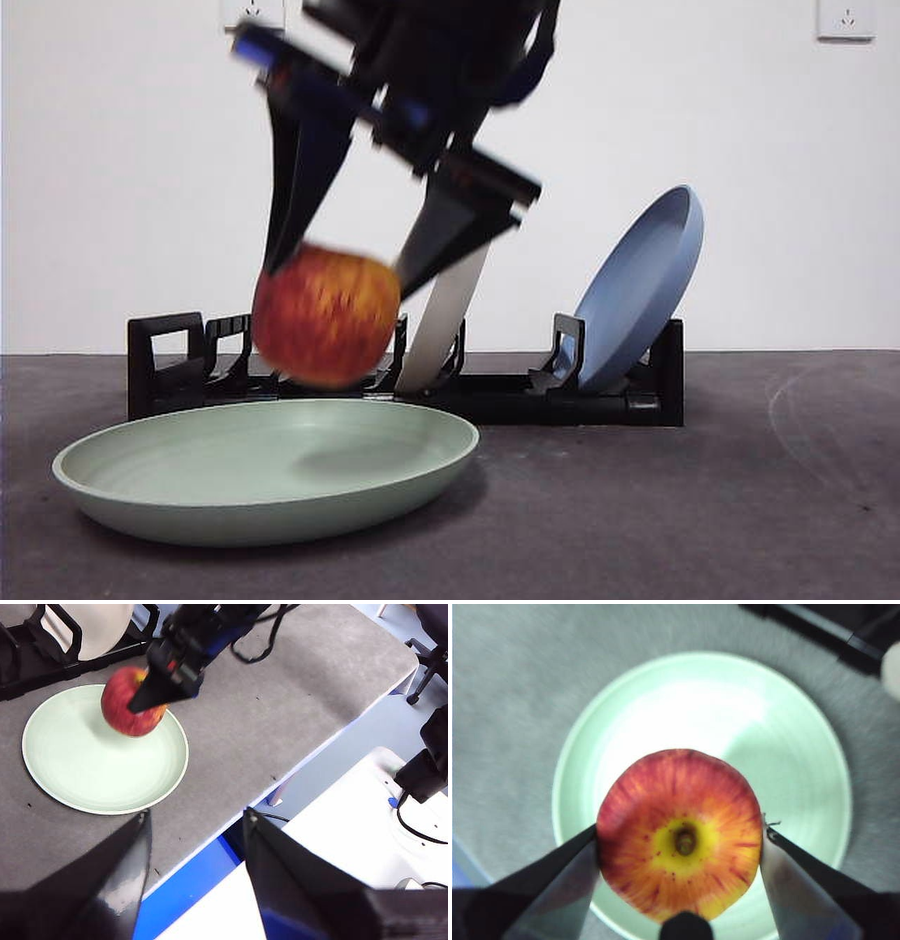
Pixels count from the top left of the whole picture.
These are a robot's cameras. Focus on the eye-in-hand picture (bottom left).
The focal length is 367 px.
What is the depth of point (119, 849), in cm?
9.8
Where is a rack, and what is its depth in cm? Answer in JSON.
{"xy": [5, 665], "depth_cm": 49.5}
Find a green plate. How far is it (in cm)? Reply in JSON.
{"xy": [87, 770], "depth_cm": 44.8}
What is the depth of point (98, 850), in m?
0.098
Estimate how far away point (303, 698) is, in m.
0.662
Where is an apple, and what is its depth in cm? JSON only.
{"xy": [118, 703], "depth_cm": 41.7}
